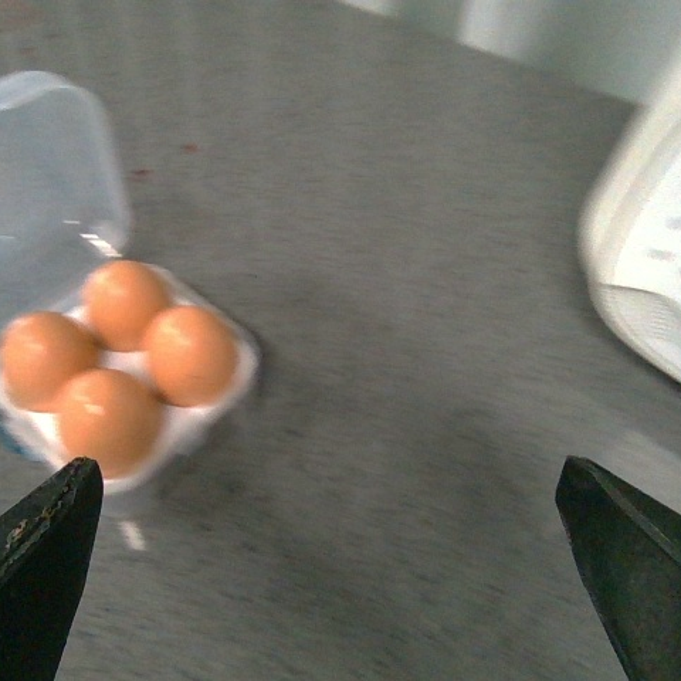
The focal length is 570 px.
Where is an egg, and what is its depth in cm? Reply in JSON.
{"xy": [46, 348], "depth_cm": 23.8}
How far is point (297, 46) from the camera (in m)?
0.53
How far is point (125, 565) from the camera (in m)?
0.23
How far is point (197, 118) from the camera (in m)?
0.45
